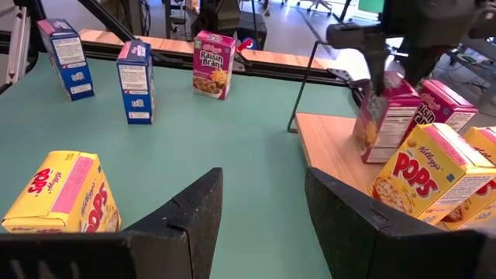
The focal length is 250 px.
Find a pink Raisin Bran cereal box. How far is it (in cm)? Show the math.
Position in the image: (214, 46)
Endpoints: (207, 95), (216, 34)
Apparent size = √((216 - 207)² + (95 - 34)²) = 62 px
Actual size ≈ 12.5 cm
Depth = focal length × actual size / apparent size = 250 × 12.5 / 62 = 50.4 cm
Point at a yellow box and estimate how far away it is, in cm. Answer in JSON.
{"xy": [436, 170], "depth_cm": 25.6}
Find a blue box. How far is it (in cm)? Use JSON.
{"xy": [60, 39], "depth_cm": 40.2}
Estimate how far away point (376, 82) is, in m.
0.33
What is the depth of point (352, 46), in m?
0.30
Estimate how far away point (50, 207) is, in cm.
18.3
